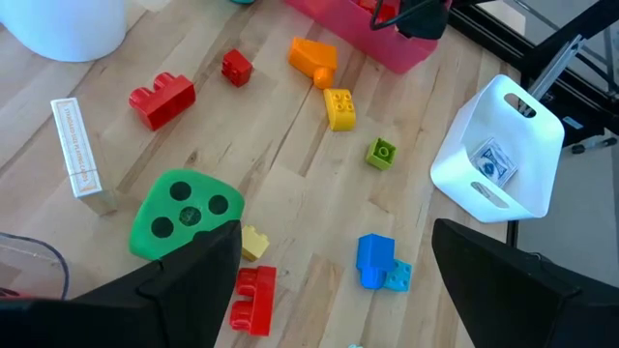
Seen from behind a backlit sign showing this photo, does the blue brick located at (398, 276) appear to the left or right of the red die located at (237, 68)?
left

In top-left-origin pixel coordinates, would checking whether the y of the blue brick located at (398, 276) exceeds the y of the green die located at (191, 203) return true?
yes

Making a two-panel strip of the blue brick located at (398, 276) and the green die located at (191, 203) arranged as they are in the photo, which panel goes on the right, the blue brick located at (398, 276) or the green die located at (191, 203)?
the blue brick

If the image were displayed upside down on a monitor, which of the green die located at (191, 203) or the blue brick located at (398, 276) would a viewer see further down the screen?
the green die

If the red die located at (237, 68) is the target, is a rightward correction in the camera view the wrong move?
yes

